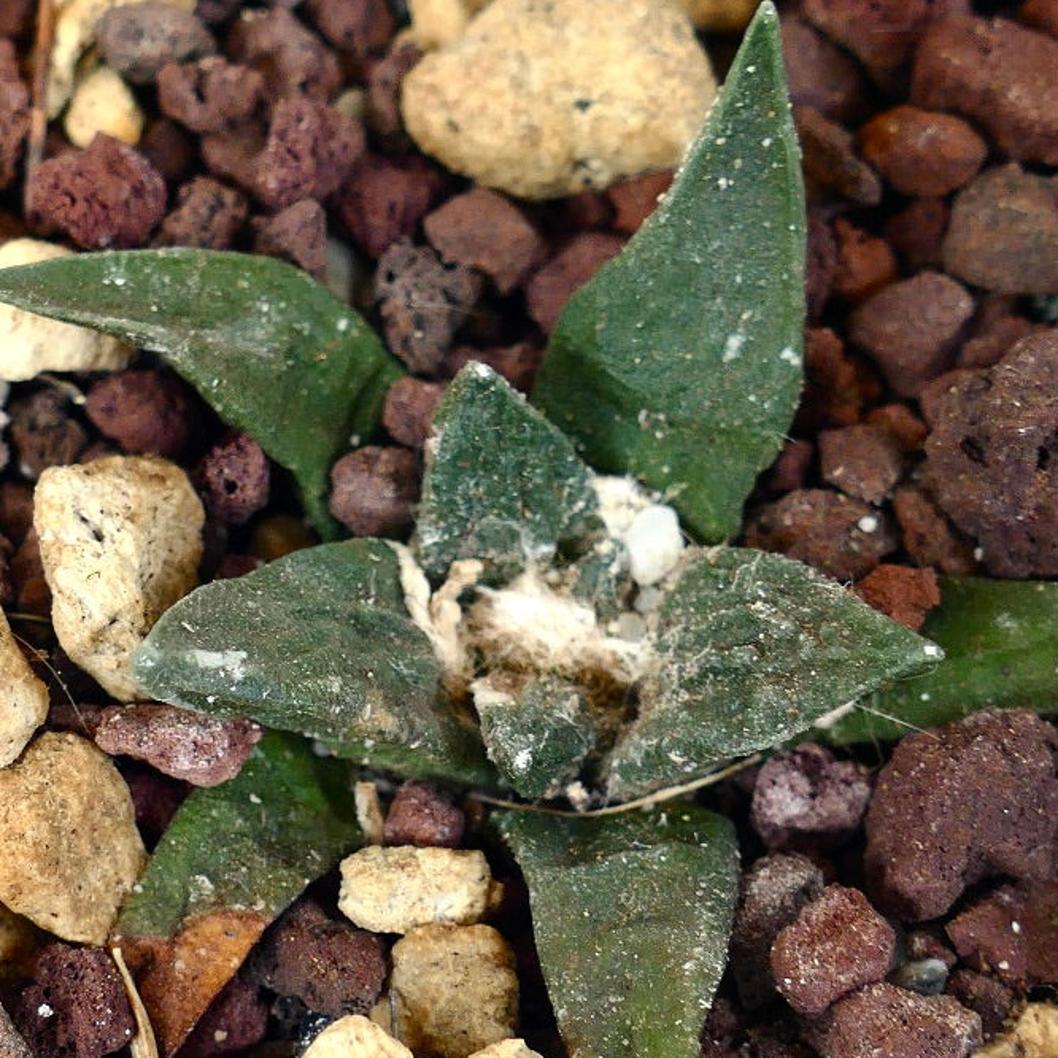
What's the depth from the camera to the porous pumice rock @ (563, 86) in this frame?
11.1 centimeters

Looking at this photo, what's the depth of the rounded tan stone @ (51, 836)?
9.3 centimeters

